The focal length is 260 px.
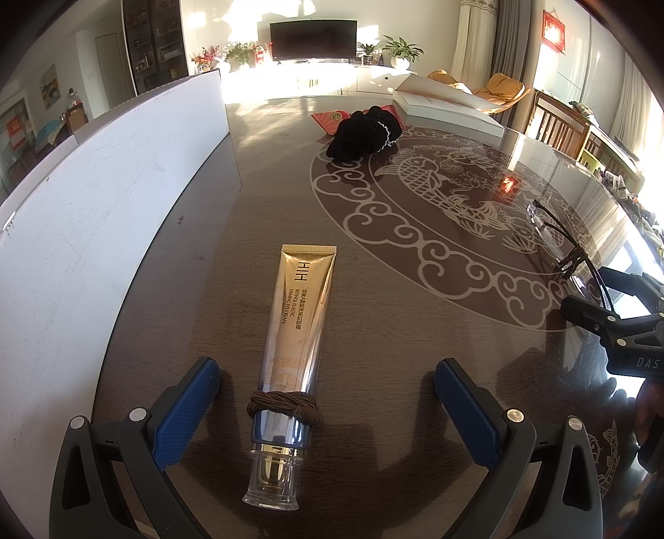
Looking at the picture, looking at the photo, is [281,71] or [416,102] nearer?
[416,102]

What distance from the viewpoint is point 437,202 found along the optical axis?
7.56 inches

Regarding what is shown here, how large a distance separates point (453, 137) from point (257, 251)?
0.344 m

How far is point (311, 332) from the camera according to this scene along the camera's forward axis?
11.6 cm

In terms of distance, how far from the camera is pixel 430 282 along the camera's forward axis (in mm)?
144

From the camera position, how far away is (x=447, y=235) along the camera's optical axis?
16.8 cm

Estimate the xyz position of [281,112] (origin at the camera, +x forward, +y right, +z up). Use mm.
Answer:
(350, -72, 295)

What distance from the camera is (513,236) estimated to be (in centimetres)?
17.2

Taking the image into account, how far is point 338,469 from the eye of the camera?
0.088 meters

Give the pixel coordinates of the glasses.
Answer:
(569, 245)

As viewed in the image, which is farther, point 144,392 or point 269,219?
point 269,219

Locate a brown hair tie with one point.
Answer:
[284, 404]

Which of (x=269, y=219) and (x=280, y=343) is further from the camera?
(x=269, y=219)

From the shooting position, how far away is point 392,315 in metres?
0.132

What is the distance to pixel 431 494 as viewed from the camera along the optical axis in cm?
7.8

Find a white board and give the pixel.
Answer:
(96, 199)

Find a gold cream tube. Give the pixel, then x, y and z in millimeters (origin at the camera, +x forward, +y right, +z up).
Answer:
(297, 328), at (116, -13, -18)

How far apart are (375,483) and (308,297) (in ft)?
0.308

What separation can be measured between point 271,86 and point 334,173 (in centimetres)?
276.2

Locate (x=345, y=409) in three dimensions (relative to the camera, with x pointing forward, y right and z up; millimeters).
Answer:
(104, 9, -54)

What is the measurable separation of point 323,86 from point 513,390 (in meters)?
2.893
